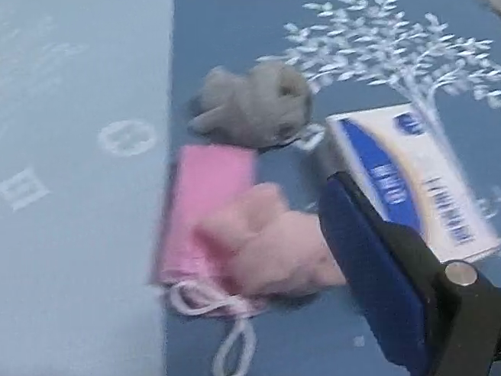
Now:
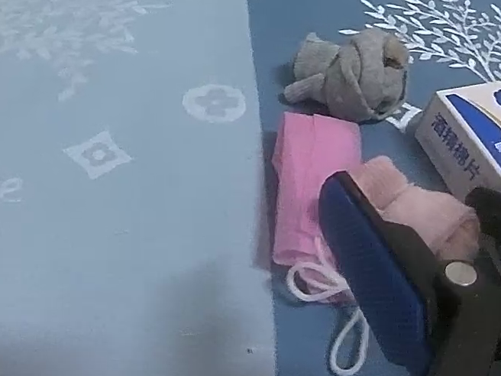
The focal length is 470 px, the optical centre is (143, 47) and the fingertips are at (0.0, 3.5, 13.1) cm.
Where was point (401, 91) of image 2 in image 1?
[303, 116]
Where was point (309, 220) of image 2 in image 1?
[193, 243]
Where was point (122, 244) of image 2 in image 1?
[37, 266]
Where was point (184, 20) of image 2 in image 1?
[107, 59]
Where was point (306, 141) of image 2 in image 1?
[198, 171]
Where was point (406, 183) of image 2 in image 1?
[282, 208]
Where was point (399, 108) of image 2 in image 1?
[306, 131]
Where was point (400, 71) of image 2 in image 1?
[299, 98]
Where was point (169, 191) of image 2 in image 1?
[79, 219]
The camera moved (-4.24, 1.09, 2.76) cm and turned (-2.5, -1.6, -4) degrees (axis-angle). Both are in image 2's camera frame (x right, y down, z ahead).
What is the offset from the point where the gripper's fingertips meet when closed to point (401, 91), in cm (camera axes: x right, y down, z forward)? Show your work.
Match in image 1: (303, 116)
Lens distortion: too large to triangulate
Depth by eye: about 21.9 cm
Right of the camera: about 13.6 cm
Down from the camera: about 2.3 cm
Offset = (right, down, depth) - fingertips = (13.6, 2.3, 21.9) - (0.0, 3.5, 13.1) = (13.6, -1.2, 8.8) cm
If I closed now, would that point be between the fingertips? no
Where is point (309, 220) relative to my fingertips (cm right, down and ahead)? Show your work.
Match in image 1: (193, 243)
Lens distortion: too large to triangulate
Depth by eye: about 16.1 cm
Right of the camera: about 6.3 cm
Down from the camera: about 6.5 cm
Offset = (right, down, depth) - fingertips = (6.3, 6.5, 16.1) - (0.0, 3.5, 13.1) = (6.3, 3.0, 3.0) cm
If I closed now, would that point be between the fingertips? no
